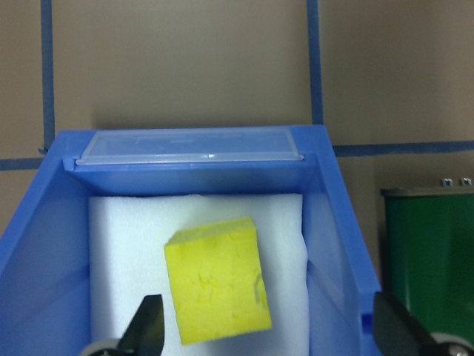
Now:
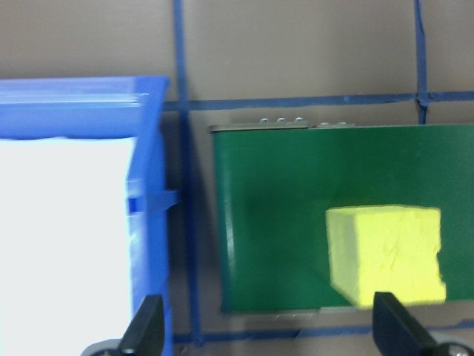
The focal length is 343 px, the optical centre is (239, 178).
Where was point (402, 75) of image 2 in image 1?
out of view
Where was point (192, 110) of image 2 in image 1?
hidden
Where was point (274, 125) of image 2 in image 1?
[464, 190]
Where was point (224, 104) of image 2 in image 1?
[366, 151]
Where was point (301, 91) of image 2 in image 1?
[452, 135]
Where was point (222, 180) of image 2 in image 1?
[405, 251]
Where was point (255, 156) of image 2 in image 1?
[444, 223]
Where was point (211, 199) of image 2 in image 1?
hidden
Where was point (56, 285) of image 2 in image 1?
out of view
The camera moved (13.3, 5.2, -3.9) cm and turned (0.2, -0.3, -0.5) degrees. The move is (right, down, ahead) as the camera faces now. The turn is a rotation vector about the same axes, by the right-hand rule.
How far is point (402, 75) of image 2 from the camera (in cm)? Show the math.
Match in image 1: out of view, so can't triangulate
Depth by eye ≈ 35.0 cm
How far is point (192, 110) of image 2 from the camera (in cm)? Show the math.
Match in image 1: hidden, so can't triangulate
Depth by eye ≈ 35.0 cm
